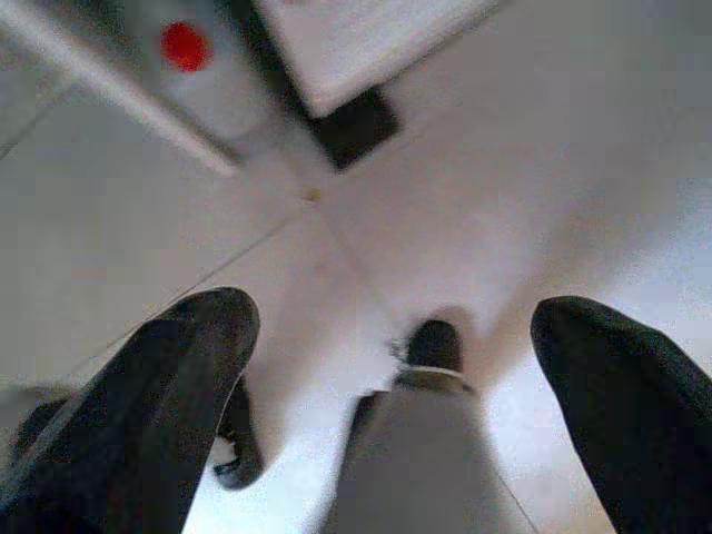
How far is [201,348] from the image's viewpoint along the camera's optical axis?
0.073 meters

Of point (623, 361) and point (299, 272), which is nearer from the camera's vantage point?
point (623, 361)

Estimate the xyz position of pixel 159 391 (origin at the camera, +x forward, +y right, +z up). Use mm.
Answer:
(63, -27, -18)

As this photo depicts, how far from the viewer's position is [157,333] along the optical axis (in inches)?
2.81

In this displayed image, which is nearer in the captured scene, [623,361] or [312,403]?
[623,361]

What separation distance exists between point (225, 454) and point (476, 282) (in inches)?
15.69

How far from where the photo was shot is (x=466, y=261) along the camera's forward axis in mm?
611

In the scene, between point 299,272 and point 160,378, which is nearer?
point 160,378

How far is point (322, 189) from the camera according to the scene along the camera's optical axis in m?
0.641

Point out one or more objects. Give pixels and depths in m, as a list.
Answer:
- small red round cap (184, 46): 0.410 m

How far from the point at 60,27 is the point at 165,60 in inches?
4.73

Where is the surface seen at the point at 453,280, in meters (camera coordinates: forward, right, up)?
(0.612, 0.133, -0.026)

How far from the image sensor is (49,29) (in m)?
0.292

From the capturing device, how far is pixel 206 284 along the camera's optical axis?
0.655 m

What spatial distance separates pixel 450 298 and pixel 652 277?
0.261 m

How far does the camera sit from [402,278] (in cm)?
62.0

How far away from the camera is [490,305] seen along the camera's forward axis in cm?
60.4

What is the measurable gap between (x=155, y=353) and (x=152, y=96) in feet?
1.381
